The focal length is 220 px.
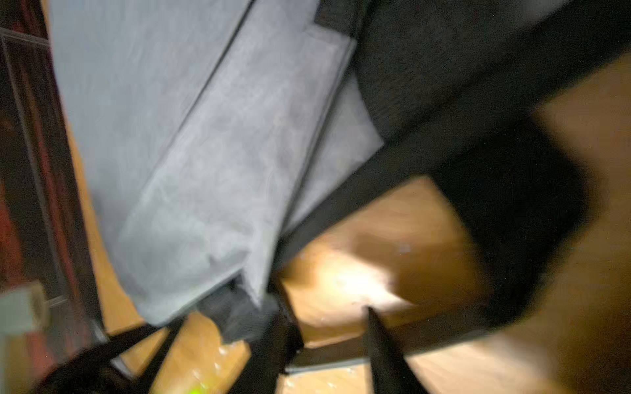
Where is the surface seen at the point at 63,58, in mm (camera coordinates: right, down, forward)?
(-275, -141, 241)

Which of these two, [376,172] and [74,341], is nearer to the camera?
[376,172]

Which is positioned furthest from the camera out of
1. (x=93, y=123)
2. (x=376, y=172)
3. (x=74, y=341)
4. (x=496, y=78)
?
(x=74, y=341)

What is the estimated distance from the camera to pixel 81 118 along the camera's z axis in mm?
238

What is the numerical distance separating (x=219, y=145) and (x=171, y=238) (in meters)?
0.087

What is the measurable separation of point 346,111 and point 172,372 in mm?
364

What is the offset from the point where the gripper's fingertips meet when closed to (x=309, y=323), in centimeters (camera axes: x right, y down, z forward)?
(-0.4, 1.9, 3.4)

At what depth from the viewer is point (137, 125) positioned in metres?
0.175

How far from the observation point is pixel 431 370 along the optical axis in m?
0.101

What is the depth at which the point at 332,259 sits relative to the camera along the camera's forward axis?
11.2 centimetres

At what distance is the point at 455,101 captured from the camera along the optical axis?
71 mm

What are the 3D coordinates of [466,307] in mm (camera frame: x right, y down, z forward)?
(59, 40, 86)

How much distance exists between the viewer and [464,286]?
0.285ft

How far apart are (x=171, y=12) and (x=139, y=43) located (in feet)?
0.147

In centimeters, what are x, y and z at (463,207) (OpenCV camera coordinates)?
(5.3, 0.4, 7.8)

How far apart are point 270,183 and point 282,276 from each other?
0.055 meters

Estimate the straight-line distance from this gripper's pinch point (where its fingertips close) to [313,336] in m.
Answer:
0.043

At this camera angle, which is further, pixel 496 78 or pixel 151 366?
pixel 151 366

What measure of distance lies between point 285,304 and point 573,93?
147 millimetres

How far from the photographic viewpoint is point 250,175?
11.7 centimetres

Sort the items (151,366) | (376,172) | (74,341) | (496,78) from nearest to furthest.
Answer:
(496,78)
(376,172)
(151,366)
(74,341)

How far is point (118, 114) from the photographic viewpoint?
19.1 cm

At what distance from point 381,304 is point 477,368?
0.042 metres

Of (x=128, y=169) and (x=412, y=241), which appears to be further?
(x=128, y=169)

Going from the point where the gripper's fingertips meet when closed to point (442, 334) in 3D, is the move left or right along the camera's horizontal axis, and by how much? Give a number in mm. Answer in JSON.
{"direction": "right", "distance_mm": 49}

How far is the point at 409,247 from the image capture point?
95 millimetres

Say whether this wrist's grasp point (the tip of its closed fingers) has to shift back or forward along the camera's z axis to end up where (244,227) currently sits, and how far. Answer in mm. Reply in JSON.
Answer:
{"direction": "forward", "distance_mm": 31}
